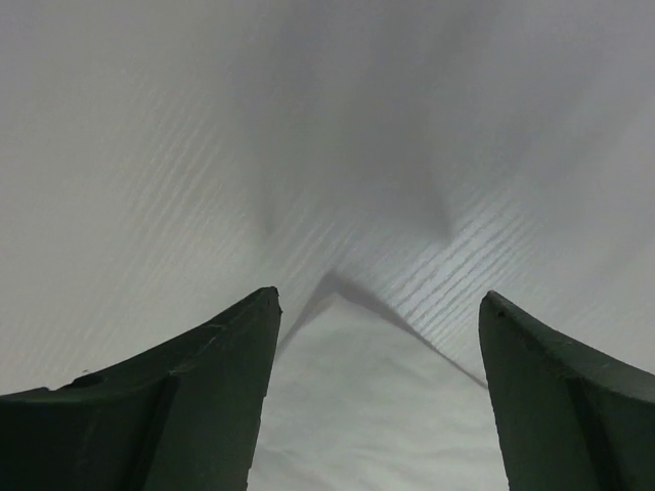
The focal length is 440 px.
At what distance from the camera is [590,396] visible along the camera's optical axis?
0.218ft

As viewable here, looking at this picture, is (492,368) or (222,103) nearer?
(492,368)

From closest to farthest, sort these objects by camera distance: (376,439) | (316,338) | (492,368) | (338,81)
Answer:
1. (492,368)
2. (338,81)
3. (316,338)
4. (376,439)

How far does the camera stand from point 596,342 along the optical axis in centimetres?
18.4

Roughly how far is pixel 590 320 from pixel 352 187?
0.389 ft

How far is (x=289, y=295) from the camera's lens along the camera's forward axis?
183 mm

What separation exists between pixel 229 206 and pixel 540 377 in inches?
4.82

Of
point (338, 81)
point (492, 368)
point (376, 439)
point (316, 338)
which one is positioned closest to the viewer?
point (492, 368)

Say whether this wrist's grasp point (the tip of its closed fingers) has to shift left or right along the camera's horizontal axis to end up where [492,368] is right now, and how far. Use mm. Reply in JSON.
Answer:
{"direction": "right", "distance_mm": 33}

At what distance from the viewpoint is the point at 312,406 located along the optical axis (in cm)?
20.5

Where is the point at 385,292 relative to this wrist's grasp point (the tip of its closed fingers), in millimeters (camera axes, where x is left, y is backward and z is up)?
(-8, -32, 0)

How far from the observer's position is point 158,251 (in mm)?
179

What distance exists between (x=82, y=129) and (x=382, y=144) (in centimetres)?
10.4

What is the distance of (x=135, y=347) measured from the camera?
0.648 feet

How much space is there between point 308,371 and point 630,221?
0.485 ft

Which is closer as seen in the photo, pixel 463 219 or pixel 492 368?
pixel 492 368

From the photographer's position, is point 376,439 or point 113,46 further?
point 376,439

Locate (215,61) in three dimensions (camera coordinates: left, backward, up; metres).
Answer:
(0.037, -0.151, 0.061)

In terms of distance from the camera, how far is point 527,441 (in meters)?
0.096

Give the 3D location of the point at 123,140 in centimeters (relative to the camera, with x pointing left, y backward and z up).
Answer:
(7.1, -16.3, 3.7)

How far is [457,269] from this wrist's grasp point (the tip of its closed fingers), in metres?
0.046

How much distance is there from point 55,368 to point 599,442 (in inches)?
8.42

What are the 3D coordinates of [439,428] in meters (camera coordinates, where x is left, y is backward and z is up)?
(-0.054, -0.208, -0.088)

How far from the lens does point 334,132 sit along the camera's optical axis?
0.157 m

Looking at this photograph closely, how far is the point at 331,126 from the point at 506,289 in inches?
3.80

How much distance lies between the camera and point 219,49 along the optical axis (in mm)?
149

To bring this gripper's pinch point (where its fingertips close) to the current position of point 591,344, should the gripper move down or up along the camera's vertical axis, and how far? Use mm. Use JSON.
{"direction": "down", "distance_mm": 25}
